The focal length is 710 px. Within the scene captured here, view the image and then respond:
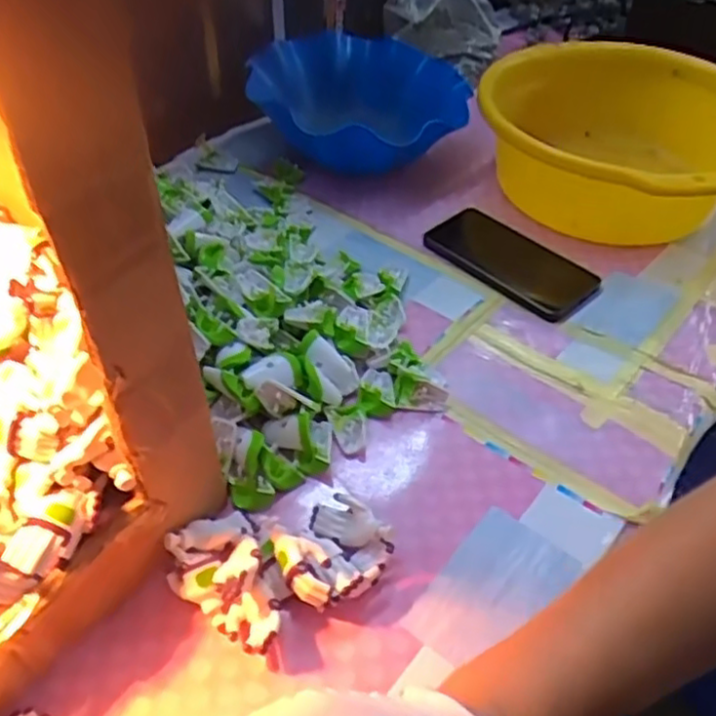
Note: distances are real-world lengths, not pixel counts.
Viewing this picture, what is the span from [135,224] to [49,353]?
0.143 meters

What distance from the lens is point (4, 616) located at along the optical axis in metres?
0.360

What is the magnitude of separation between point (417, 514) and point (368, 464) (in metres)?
0.055

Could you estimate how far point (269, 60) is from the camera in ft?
2.566

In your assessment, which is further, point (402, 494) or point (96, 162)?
point (402, 494)

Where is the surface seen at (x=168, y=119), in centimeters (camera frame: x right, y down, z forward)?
(-22.0, -27.6, 81.7)

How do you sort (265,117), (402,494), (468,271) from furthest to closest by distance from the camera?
1. (265,117)
2. (468,271)
3. (402,494)

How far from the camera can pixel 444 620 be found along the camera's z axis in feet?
1.419

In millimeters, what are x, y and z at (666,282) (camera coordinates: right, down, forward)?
(286, -70, 654)

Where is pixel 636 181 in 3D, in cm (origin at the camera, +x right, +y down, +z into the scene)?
(24.2, -15.3, 61.3)

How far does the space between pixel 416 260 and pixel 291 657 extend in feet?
1.252

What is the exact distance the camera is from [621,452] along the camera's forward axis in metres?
0.525

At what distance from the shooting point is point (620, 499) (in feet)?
1.618

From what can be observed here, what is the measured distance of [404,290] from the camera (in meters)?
0.651

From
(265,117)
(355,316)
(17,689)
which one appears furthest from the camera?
(265,117)

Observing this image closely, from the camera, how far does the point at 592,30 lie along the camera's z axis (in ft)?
3.427

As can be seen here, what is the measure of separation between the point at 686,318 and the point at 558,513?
261 millimetres

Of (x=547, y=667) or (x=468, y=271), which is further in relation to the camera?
(x=468, y=271)

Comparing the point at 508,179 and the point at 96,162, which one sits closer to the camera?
the point at 96,162

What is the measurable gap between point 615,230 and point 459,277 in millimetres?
176

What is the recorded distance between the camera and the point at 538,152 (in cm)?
63.0

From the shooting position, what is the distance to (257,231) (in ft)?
2.101

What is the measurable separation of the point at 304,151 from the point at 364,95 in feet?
0.404
